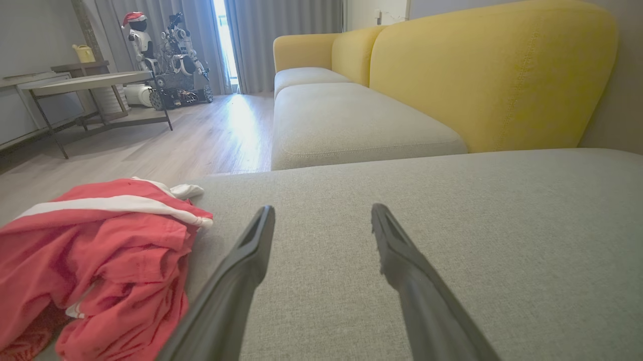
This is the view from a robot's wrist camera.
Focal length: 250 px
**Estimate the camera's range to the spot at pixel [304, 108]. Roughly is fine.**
About 941 millimetres.

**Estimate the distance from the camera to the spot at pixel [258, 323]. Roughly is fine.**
About 209 millimetres.

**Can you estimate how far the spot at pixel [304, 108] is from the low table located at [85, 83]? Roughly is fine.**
About 1588 millimetres.

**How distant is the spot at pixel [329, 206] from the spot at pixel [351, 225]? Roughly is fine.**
About 51 millimetres.

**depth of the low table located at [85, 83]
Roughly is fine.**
About 1486 millimetres.

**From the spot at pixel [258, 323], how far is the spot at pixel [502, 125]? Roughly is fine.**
About 762 millimetres.

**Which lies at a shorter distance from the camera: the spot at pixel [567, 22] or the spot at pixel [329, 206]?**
The spot at pixel [329, 206].

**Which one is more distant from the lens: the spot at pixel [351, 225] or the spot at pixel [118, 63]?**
The spot at pixel [118, 63].

